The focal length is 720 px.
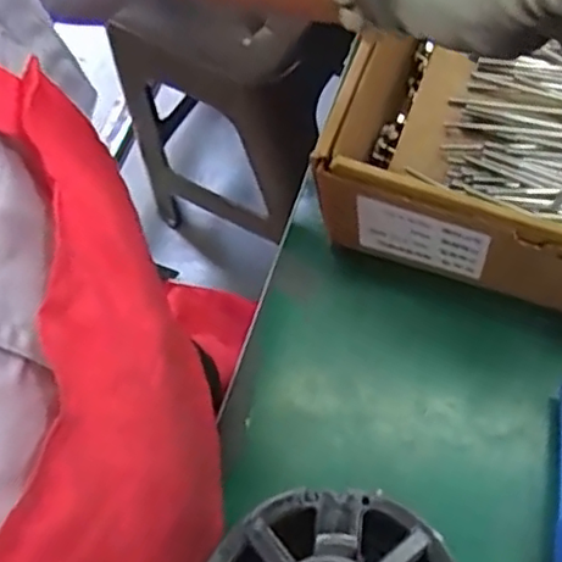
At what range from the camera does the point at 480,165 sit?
442mm

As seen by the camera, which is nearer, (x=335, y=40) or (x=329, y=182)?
(x=329, y=182)

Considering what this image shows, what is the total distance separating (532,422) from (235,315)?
0.801 ft

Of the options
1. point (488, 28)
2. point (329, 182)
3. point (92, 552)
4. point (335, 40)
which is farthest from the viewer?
point (335, 40)

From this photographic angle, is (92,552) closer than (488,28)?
Yes

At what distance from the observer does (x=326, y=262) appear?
1.607 feet

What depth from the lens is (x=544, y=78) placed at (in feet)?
1.554

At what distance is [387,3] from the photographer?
1.031 ft

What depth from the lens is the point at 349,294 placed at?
0.480 m

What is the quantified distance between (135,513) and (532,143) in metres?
0.334

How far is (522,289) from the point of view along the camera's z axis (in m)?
0.439

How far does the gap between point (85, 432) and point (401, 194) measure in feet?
0.749

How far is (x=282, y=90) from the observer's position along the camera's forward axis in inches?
38.59

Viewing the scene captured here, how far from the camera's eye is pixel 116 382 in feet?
0.831

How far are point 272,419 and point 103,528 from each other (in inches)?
9.51

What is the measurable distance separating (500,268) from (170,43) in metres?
0.709

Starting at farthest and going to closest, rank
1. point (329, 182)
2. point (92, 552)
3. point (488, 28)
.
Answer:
1. point (329, 182)
2. point (488, 28)
3. point (92, 552)

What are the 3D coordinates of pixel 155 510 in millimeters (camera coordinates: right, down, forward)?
(-46, 88, 280)

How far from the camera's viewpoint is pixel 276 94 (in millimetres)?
986

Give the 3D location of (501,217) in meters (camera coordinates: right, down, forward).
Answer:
(0.121, -0.035, 0.380)

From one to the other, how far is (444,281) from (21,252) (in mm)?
284

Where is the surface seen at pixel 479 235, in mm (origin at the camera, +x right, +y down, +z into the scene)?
(114, -26, 400)

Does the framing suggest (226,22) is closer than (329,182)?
No
